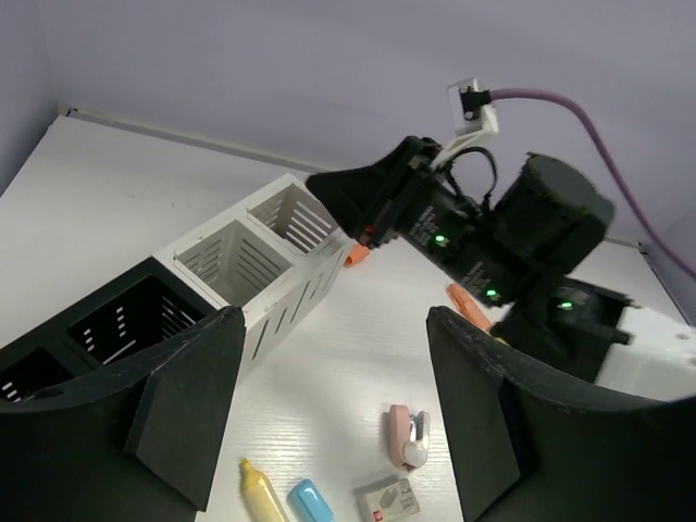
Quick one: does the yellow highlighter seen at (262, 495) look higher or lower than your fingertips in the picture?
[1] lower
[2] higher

[1]

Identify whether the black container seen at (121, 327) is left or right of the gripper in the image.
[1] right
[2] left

[2]

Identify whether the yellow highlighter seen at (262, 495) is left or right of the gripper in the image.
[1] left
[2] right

[1]

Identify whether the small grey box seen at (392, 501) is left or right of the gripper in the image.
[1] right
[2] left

[1]

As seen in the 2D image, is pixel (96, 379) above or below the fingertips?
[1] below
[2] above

[1]

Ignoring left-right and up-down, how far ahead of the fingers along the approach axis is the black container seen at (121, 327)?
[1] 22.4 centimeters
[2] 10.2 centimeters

[2]

